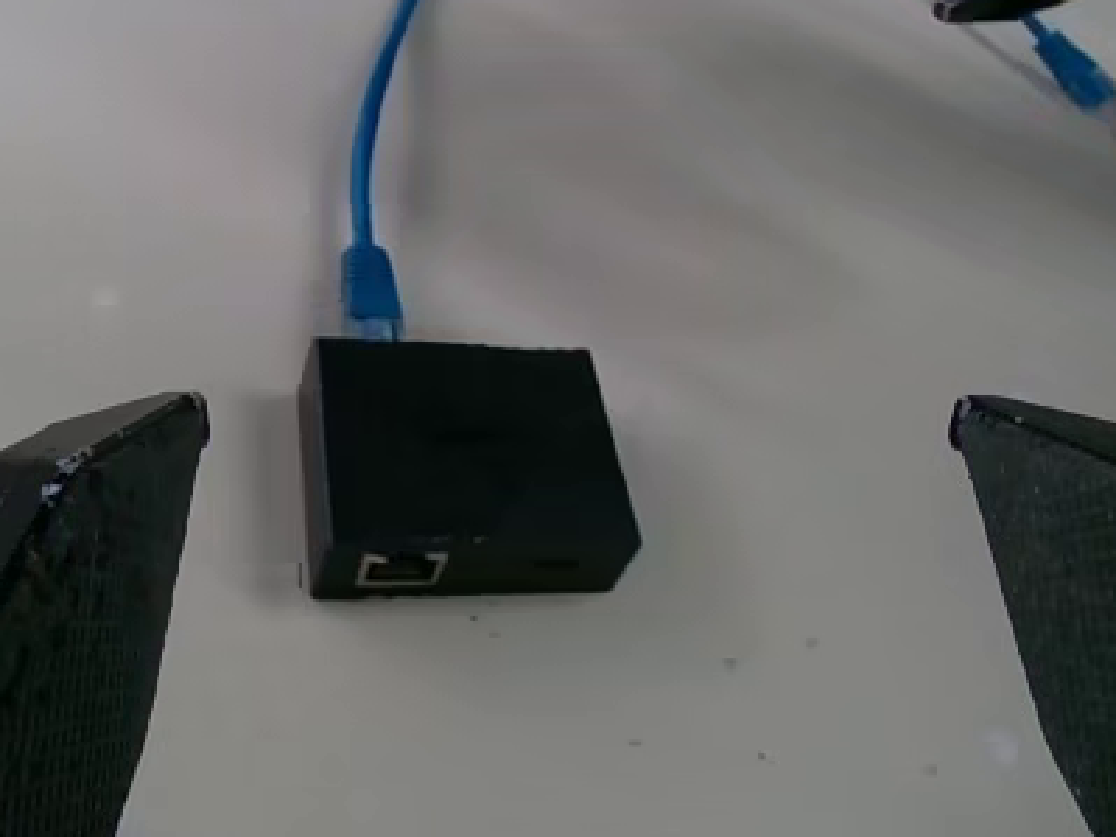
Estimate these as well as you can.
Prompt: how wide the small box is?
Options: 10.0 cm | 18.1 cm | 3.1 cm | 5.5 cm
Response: 5.5 cm

